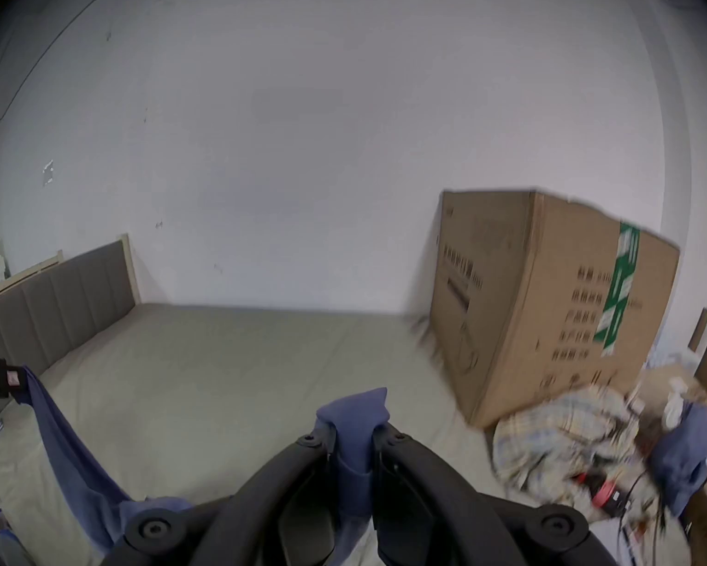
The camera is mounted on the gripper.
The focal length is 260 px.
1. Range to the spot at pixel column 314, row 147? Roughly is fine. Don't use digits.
eight hundred ninety-seven millimetres
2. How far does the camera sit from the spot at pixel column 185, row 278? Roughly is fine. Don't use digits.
one thousand ninety-nine millimetres
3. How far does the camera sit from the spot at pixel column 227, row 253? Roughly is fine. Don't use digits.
one thousand forty-nine millimetres
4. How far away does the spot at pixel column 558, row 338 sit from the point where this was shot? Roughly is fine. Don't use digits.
three hundred ninety-four millimetres
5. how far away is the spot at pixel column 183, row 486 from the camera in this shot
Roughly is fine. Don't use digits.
three hundred twelve millimetres
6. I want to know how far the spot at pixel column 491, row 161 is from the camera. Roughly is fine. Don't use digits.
eight hundred fifty-six millimetres
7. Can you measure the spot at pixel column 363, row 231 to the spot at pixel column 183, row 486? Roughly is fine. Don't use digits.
nine hundred forty-seven millimetres
